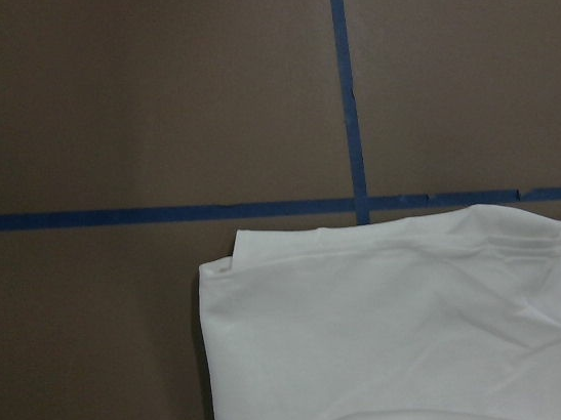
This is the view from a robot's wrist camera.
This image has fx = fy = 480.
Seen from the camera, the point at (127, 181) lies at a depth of 31.4 cm.
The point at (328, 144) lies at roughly 34.0 cm from the camera.
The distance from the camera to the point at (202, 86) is 33.3 cm.
